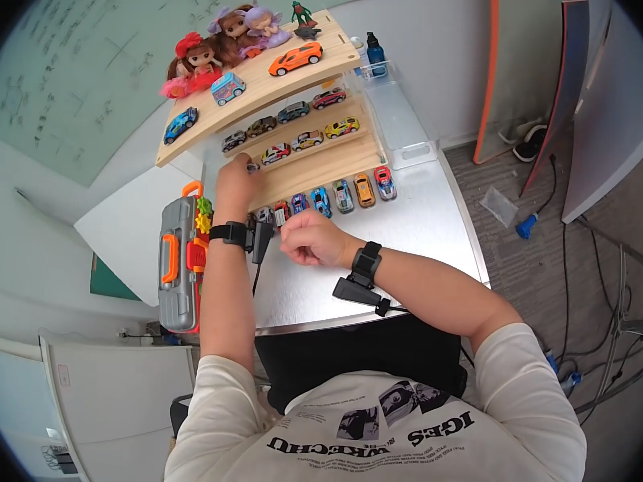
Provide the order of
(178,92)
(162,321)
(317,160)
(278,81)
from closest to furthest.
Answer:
(278,81), (178,92), (162,321), (317,160)

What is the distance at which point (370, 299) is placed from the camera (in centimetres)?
34.9

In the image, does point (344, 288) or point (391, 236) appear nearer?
point (344, 288)

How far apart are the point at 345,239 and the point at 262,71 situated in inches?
10.51

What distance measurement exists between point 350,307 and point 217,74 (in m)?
0.451

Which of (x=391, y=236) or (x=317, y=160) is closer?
(x=391, y=236)

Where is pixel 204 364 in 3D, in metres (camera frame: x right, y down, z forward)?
(-0.167, 0.176, 0.292)

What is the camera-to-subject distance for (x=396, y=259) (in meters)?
0.336

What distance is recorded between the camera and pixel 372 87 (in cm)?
53.3

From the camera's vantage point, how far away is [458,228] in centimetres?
37.0

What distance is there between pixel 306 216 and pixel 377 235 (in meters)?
0.132

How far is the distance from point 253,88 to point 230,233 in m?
0.214

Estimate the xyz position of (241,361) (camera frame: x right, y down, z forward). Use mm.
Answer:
(-117, 174, 313)

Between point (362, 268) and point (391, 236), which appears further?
point (391, 236)

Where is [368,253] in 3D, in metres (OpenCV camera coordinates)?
(0.065, 0.018, 0.341)

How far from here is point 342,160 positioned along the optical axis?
47.2 centimetres

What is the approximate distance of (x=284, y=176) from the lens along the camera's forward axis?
0.504 m

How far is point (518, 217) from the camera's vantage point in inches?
35.94

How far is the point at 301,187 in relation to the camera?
0.492 m

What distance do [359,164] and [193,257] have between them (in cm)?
36.3

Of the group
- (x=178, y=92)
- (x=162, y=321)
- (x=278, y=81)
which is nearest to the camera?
(x=278, y=81)

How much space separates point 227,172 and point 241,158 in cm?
4.7

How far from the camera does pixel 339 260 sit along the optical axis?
0.358 metres
